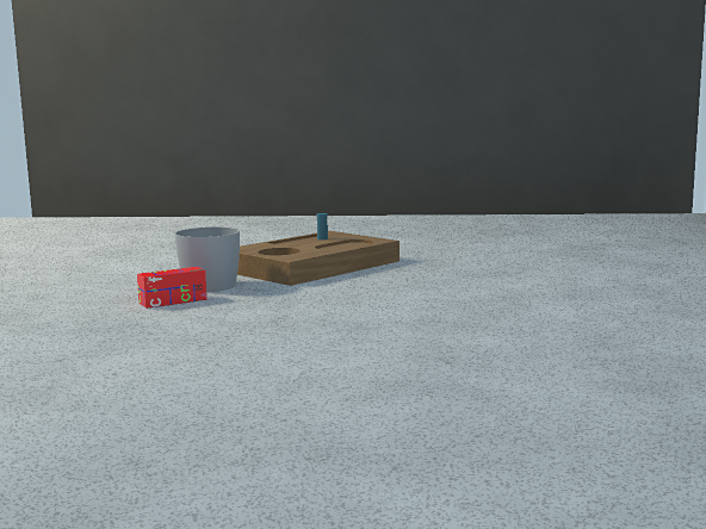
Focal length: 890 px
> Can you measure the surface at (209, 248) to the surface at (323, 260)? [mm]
Approximately 118 millimeters
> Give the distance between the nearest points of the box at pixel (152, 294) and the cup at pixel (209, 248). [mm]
Approximately 11 millimeters
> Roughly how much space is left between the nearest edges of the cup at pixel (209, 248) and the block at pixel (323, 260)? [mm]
Approximately 23 millimeters
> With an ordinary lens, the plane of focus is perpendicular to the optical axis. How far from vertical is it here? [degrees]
Approximately 11 deg
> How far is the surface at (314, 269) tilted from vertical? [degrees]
Approximately 0 deg
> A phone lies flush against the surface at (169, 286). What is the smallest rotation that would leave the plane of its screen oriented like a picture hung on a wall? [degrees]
Approximately 0 deg
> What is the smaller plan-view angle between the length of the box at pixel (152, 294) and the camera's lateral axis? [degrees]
Approximately 30 deg
